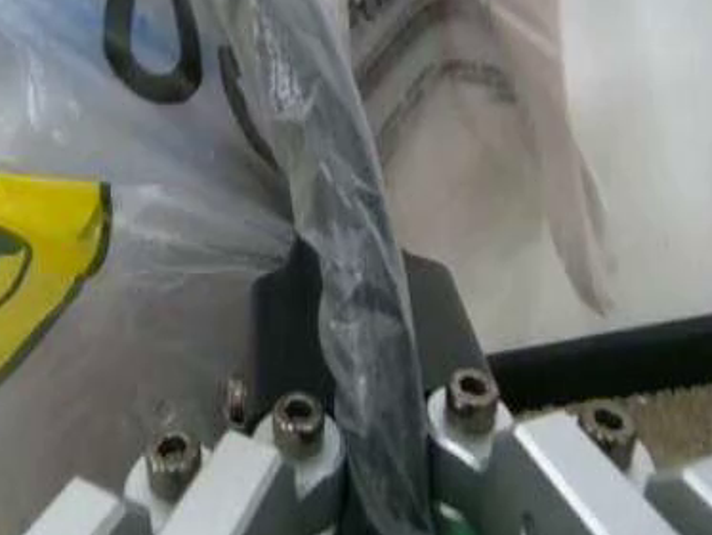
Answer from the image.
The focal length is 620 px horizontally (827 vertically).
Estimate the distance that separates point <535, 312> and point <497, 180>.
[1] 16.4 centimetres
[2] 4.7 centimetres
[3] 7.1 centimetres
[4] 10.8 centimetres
[4] 10.8 centimetres
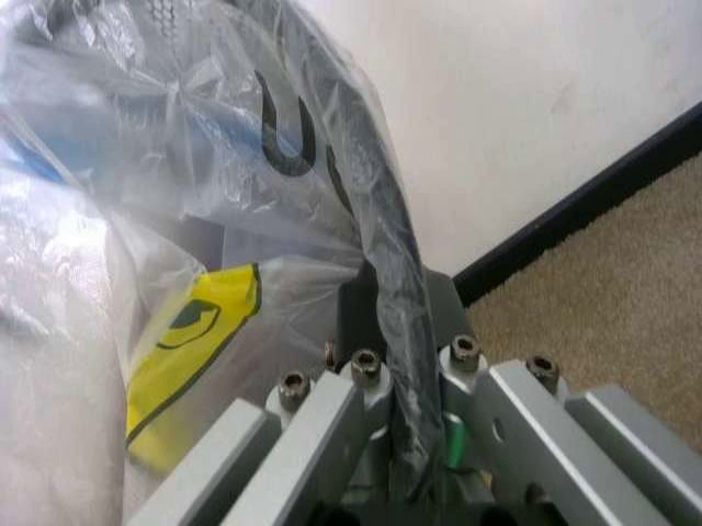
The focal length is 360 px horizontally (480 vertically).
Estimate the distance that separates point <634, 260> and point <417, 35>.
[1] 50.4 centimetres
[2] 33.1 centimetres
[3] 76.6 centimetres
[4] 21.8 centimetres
[2] 33.1 centimetres
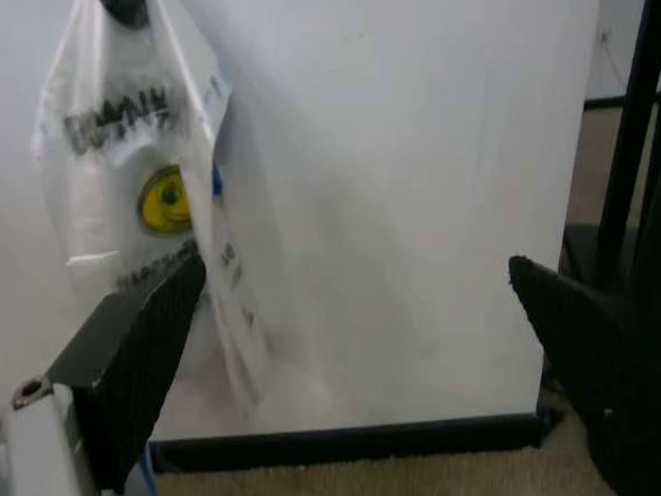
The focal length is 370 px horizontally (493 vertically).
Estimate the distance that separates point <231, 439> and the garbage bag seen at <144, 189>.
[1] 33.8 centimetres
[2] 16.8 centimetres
[1] 33.8 centimetres
